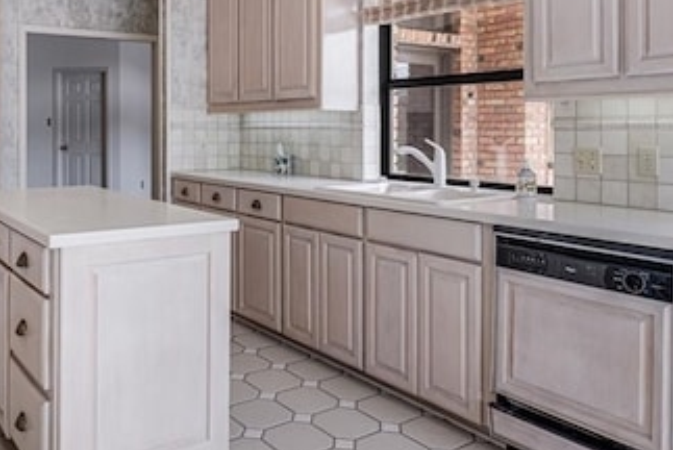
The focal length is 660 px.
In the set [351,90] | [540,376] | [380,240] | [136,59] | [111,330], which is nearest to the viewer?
[111,330]

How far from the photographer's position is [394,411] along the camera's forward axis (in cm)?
297

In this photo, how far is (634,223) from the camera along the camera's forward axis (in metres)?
2.30

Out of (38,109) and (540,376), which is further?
(38,109)

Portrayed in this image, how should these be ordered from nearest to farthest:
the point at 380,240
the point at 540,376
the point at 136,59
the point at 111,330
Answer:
the point at 111,330, the point at 540,376, the point at 380,240, the point at 136,59

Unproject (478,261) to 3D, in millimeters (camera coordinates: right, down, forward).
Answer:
(502, 123, 2621)

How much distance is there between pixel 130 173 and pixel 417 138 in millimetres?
4440

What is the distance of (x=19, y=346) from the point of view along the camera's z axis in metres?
2.13

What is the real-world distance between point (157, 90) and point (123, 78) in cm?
268

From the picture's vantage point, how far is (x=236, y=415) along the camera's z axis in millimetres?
2796

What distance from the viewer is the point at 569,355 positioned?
2.38 m

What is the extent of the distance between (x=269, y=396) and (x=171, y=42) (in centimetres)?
254

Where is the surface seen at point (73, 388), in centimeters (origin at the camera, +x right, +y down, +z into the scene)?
(-78, 49, 192)

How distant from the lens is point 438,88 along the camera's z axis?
3762 millimetres

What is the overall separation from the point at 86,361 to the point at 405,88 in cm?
260

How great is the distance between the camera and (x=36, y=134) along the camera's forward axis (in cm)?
729

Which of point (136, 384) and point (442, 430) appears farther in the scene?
point (442, 430)

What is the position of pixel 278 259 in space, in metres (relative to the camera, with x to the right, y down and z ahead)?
(-0.33, 0.18, 3.60)

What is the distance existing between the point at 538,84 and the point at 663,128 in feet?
1.50

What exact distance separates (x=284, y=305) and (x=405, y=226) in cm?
102

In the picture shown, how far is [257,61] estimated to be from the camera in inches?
161

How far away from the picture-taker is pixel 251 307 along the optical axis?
3.86 meters

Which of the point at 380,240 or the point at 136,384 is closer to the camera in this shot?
the point at 136,384
